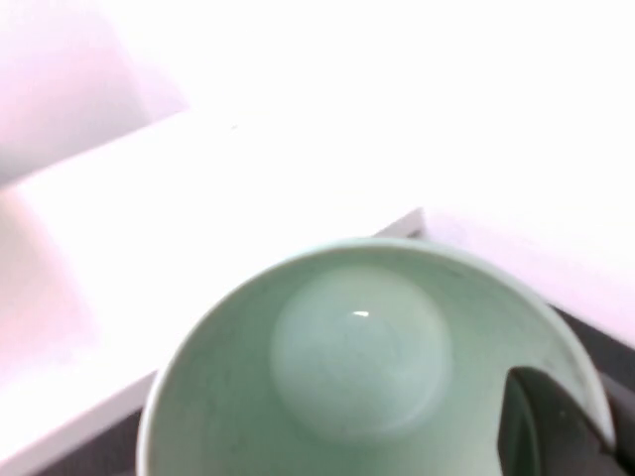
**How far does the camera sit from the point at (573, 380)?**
~10.8 cm

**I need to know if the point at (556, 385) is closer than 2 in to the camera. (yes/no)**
no

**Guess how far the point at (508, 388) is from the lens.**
~11.2 cm

